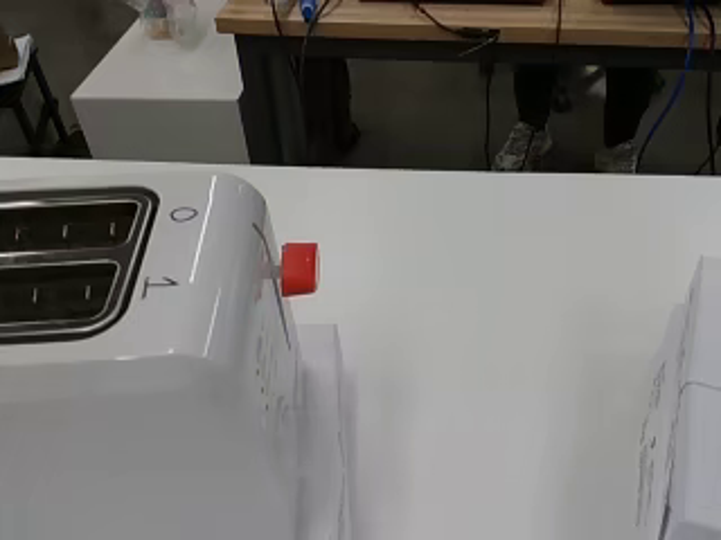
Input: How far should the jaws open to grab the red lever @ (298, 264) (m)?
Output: 0.02
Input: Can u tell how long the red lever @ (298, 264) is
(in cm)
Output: 3
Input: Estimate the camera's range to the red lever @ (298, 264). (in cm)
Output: 37
